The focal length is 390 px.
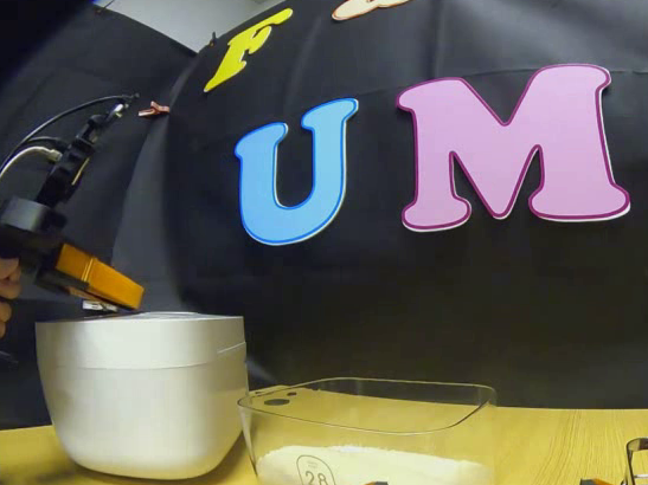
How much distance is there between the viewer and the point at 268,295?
0.804 m

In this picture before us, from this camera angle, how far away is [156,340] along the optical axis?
0.345 m

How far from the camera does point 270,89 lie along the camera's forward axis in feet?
2.821

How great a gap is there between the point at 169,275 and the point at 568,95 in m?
1.043

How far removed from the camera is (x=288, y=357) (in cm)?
78.8

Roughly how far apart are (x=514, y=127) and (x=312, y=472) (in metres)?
0.578

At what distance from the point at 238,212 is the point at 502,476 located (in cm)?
76.8

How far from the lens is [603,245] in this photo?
0.441m

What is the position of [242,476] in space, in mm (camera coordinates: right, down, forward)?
(-126, 289, 367)

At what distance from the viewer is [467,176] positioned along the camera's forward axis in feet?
1.850

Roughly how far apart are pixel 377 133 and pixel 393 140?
40 mm

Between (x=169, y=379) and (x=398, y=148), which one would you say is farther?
(x=398, y=148)

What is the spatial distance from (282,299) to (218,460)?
0.439 meters

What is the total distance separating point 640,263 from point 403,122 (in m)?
0.477

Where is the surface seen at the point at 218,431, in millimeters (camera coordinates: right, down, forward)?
(-140, 223, 377)

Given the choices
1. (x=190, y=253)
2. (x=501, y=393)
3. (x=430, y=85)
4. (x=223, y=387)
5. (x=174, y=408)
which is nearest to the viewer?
(x=174, y=408)

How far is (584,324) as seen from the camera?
455 millimetres

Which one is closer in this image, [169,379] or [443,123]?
[169,379]

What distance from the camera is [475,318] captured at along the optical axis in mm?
557

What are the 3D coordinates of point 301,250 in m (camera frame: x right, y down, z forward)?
(-0.045, 0.016, 0.750)

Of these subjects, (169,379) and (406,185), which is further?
(406,185)

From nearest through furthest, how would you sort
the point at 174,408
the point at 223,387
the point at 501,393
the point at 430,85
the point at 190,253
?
the point at 174,408 < the point at 223,387 < the point at 501,393 < the point at 430,85 < the point at 190,253

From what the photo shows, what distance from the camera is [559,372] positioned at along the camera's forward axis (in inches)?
18.71
